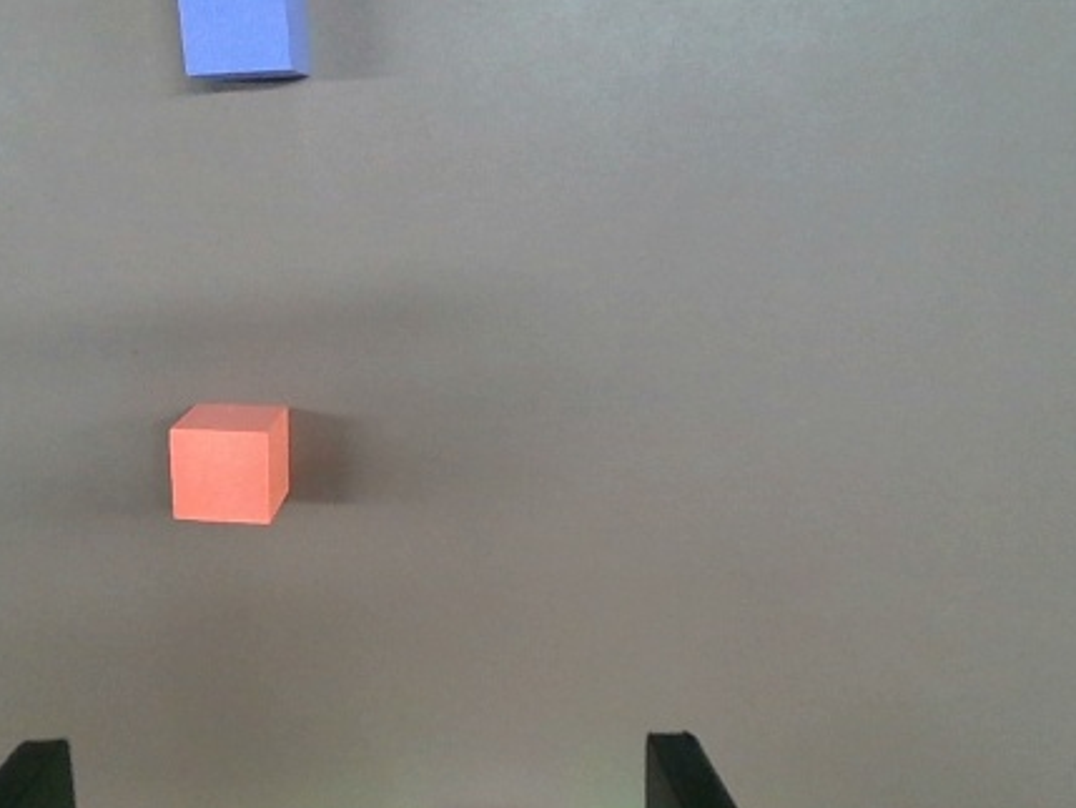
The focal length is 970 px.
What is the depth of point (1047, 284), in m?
0.599
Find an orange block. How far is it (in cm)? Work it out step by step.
Pixel: (226, 445)
Opposite edges: (229, 405), (229, 520)
Size in the image = 520 - 405 = 115 px
Real size ~ 7.7 cm
Depth = focal length * real size / size in the image = 970 * 7.7 / 115 = 64.9 cm
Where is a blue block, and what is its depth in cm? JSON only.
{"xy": [244, 3], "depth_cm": 52.7}
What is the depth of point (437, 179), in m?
0.607
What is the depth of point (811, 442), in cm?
63.7
